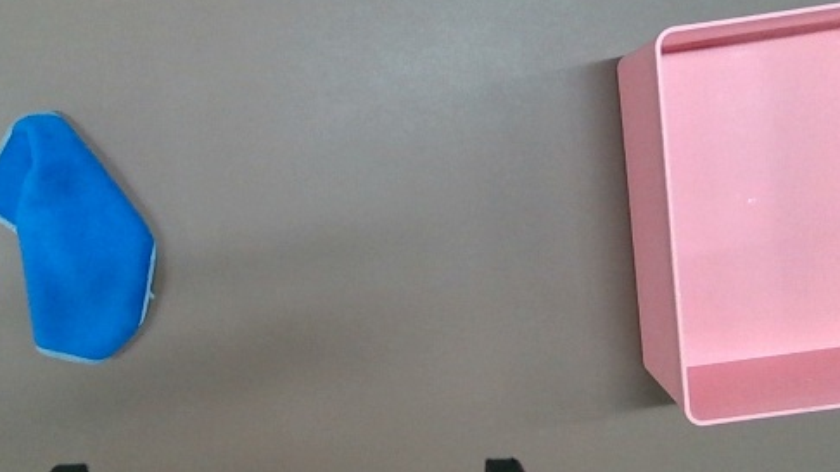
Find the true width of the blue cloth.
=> 11.5 cm
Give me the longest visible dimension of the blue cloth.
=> 23.2 cm
